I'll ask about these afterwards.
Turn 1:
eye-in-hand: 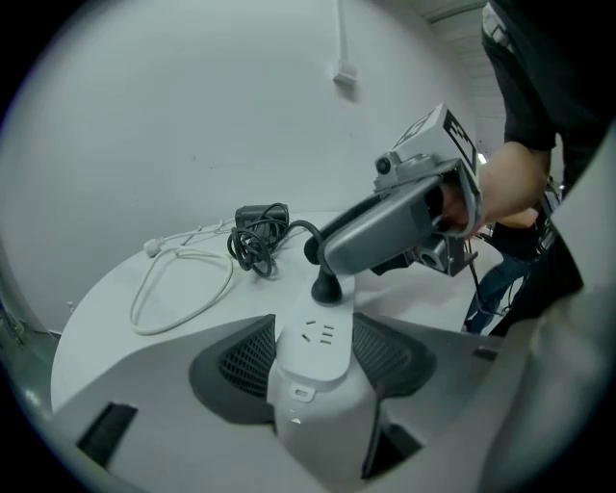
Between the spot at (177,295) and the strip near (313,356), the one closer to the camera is the strip near (313,356).
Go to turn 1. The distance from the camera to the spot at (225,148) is 0.376 meters.
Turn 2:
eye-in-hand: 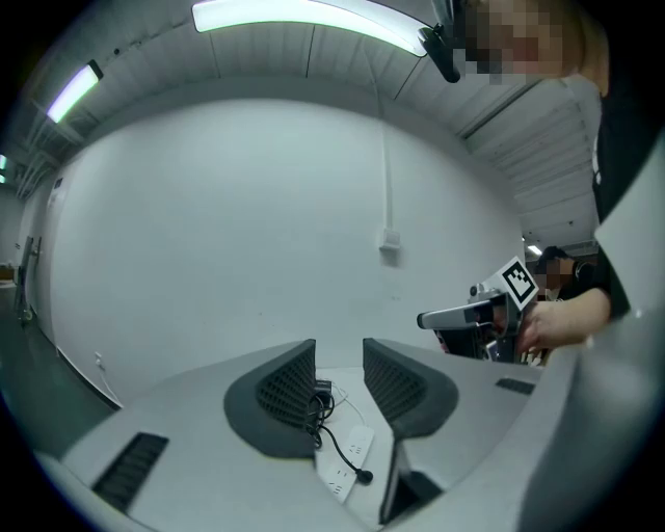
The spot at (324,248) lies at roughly 0.648 meters from the camera.
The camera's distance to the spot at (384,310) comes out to 0.683 meters.
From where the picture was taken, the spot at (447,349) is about 0.208 meters away.
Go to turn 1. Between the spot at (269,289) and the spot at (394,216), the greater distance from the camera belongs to the spot at (269,289).
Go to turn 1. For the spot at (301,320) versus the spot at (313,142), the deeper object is the spot at (313,142).
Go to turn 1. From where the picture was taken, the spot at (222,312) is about 0.144 meters away.
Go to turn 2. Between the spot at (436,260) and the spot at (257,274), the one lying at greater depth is the spot at (436,260).
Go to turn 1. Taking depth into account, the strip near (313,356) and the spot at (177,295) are 0.199 meters apart.
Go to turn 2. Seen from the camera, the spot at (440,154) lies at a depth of 0.902 meters.
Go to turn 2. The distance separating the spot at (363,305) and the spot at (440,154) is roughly 1.237 meters.
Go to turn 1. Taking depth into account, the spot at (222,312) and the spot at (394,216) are 0.190 meters apart.
